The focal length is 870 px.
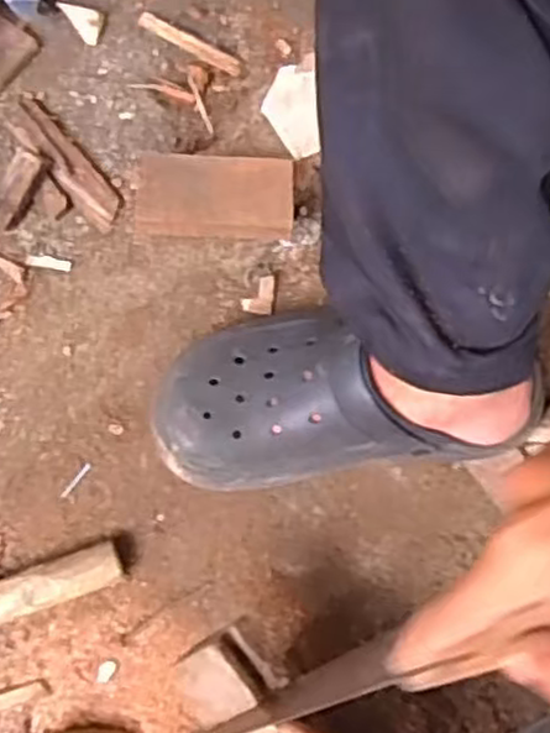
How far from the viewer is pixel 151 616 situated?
2.080 ft

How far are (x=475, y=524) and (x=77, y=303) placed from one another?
0.34 m

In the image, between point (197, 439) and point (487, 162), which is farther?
point (197, 439)

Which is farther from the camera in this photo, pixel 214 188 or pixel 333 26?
pixel 214 188

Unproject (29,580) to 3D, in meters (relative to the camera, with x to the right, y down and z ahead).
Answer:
(-0.169, 0.146, 0.604)

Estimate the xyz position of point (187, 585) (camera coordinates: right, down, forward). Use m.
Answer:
(-0.064, 0.156, 0.640)

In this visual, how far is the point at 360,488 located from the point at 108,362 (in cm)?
21.0

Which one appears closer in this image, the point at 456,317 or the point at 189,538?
the point at 456,317

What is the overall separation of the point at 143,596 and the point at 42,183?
31.9 cm

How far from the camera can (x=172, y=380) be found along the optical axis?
1.962 ft

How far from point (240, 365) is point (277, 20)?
30.7cm

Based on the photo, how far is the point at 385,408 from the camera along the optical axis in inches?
22.40

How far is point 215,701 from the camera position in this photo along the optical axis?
522 millimetres

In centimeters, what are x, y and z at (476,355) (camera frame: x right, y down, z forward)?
(12.0, -0.7, 52.9)

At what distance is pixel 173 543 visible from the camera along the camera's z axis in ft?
2.12

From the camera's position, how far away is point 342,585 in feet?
2.10

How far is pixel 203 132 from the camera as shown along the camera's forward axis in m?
0.71

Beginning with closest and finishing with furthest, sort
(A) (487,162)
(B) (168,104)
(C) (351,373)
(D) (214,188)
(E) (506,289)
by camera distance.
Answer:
(A) (487,162)
(E) (506,289)
(C) (351,373)
(D) (214,188)
(B) (168,104)

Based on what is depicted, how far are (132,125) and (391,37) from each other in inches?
12.44

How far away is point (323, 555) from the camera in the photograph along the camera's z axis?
64.5 cm

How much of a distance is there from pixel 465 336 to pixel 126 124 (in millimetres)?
335

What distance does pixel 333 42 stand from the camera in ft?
1.51

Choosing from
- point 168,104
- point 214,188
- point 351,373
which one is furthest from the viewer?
point 168,104
